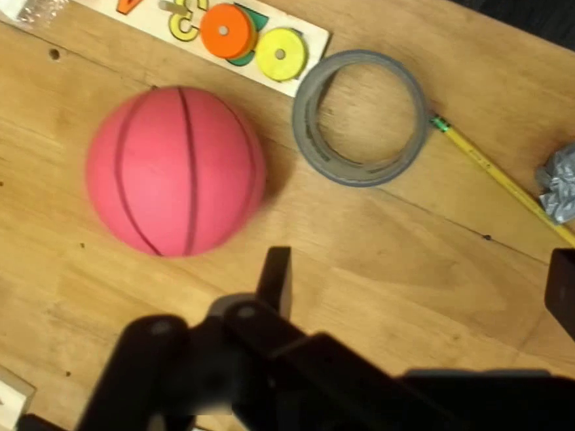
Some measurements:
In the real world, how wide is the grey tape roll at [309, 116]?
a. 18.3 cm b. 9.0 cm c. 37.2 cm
b
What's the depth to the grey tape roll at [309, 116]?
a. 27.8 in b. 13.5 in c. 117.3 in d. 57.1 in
b
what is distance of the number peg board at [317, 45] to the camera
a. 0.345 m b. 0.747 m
a
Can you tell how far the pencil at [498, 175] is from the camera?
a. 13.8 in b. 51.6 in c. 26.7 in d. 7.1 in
a
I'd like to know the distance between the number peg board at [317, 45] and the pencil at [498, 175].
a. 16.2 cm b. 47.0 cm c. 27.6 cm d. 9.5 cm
a
